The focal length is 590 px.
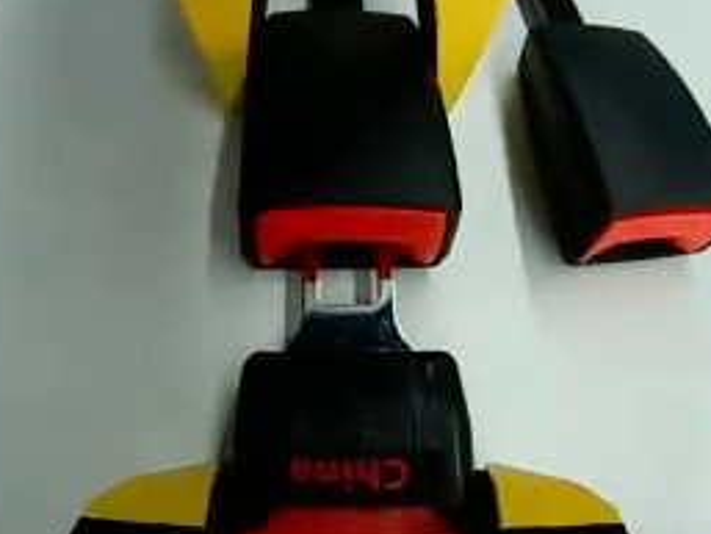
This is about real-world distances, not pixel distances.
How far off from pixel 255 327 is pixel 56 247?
0.063m

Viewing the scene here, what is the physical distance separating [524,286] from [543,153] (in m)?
0.040

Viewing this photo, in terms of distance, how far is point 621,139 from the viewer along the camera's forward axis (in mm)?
146

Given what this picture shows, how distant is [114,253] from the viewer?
0.155m

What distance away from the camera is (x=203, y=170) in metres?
0.167

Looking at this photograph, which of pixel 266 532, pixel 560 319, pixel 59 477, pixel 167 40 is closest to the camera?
pixel 266 532

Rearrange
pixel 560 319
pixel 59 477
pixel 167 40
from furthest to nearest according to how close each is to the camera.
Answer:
pixel 167 40 > pixel 560 319 > pixel 59 477

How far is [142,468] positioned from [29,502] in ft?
0.111

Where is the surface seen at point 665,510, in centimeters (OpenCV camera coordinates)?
(8.6, 7.1, 13.9)

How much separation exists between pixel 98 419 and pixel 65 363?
1.8 centimetres

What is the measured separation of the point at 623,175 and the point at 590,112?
0.071 ft

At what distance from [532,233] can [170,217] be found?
0.105 metres

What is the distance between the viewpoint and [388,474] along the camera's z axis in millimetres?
111

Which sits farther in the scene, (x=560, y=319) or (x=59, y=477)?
(x=560, y=319)

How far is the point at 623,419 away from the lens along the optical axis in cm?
14.9

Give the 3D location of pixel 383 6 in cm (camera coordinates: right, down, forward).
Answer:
(1.1, -9.3, 19.6)

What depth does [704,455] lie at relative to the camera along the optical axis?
145mm

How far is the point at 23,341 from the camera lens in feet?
0.470

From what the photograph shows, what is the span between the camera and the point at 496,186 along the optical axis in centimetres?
17.2

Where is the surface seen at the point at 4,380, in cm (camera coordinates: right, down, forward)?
(-9.5, 3.4, 13.9)

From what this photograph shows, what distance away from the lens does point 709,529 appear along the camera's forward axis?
0.449ft

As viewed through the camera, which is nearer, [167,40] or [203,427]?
[203,427]

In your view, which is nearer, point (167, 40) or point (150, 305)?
point (150, 305)
